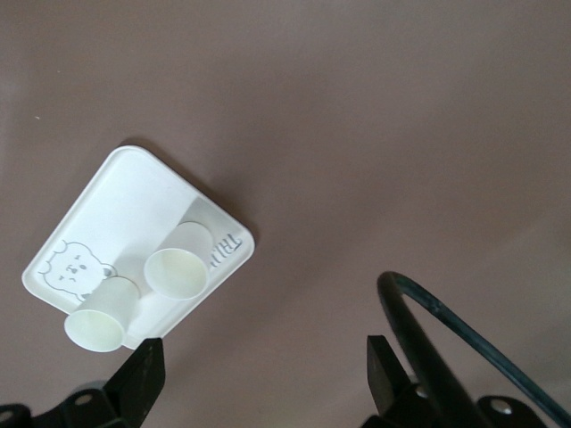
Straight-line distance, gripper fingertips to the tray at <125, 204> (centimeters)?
Something like 35.8 centimeters.
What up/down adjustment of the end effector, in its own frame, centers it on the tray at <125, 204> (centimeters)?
It's 4.0 centimeters up.
